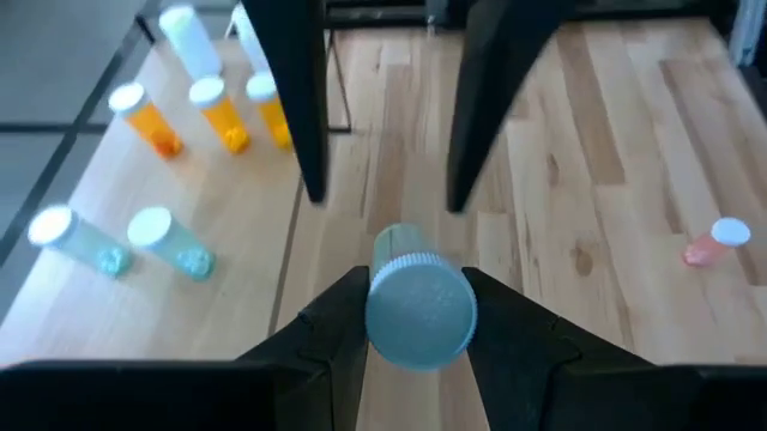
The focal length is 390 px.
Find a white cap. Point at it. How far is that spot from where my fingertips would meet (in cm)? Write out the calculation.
Where the fingertips would meet: pixel (422, 286), depth ≈ 11.0 cm
White cap: pixel (422, 301), depth ≈ 8.7 cm
Ahead = object depth - fingertip depth = 8.7 - 11.0 = -2.3 cm
Right of the fingertips ≈ -0.2 cm
Down from the fingertips ≈ -0.1 cm
Total distance = sqrt(ahead^2 + right^2 + down^2) = sqrt((-2.3)^2 + (-0.2)^2 + (-0.1)^2) = 2.3 cm
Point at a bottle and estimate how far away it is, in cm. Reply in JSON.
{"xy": [132, 105], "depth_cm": 28.7}
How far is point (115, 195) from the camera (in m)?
0.32
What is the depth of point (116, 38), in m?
2.11
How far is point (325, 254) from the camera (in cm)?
44.0
